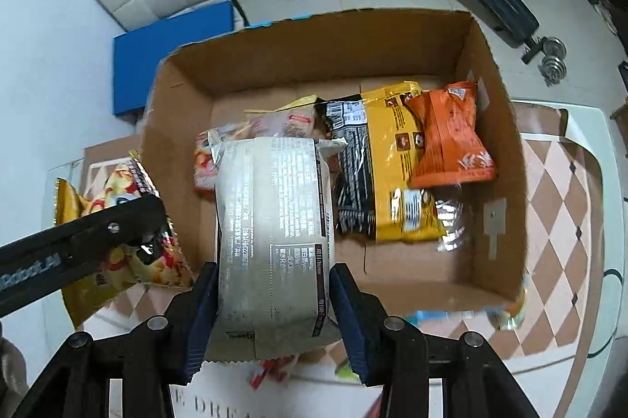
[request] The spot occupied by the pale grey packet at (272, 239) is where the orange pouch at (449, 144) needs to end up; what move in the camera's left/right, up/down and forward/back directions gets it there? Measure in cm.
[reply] left 15.4 centimetres, then down 6.5 centimetres, then back 9.2 centimetres
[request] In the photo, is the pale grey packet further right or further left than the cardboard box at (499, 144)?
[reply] left
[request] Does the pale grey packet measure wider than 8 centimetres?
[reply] nope
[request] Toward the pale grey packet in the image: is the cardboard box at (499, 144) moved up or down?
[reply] down
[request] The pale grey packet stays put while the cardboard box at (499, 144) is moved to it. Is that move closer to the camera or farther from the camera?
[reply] closer
